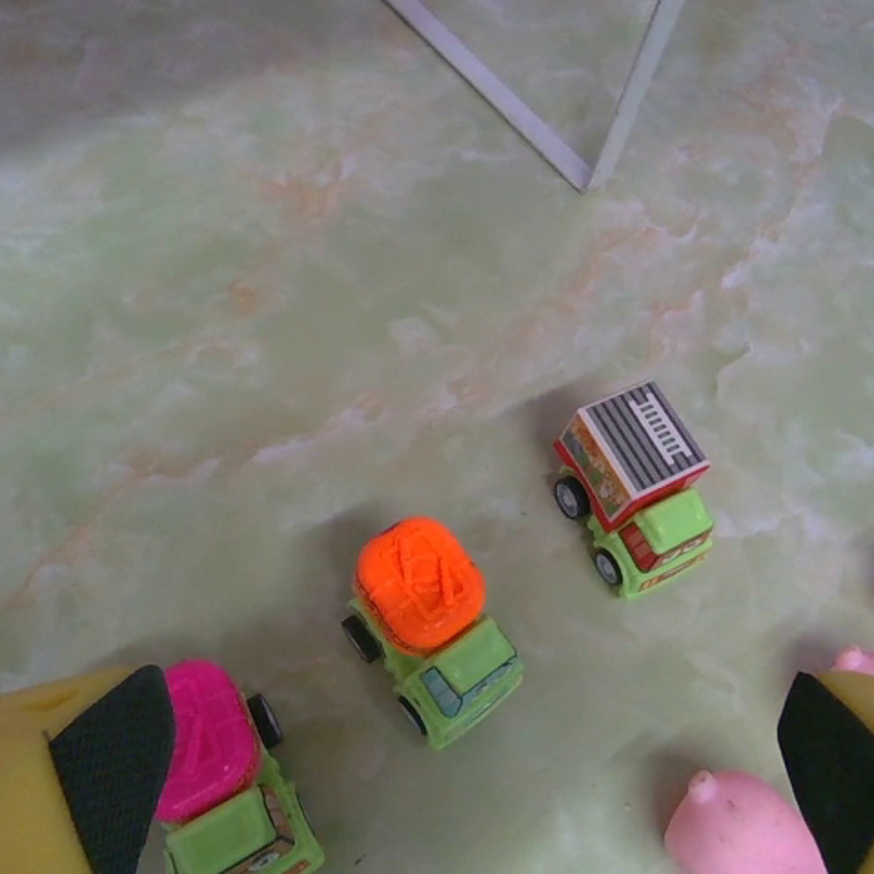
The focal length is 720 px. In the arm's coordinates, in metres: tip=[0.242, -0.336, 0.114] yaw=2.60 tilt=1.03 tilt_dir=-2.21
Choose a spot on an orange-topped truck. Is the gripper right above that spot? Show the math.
Orange-topped truck: pixel (421, 619)
Spot straight below the gripper: (423, 737)
Offset right in the image ~ -0.004 m
Offset up in the image ~ 0.022 m
Image right, in the arm's axes = (cos(yaw), sin(yaw)) = (cos(2.60), sin(2.60)) = (-0.857, 0.516)
Image up, in the arm's axes = (-sin(yaw), cos(yaw)) = (-0.516, -0.857)
Move = offset right * image right + offset up * image up = -0.004 * (-0.857, 0.516) + 0.022 * (-0.516, -0.857) = (-0.008, -0.021) m
Goal = tip + move = (0.242, -0.336) + (-0.008, -0.021) = (0.234, -0.357) m
Length of the move = sqrt((-0.008)**2 + (-0.021)**2) = 0.022 m
Lined up (within 0.02 m)? 0.022 >= 0.02, so no
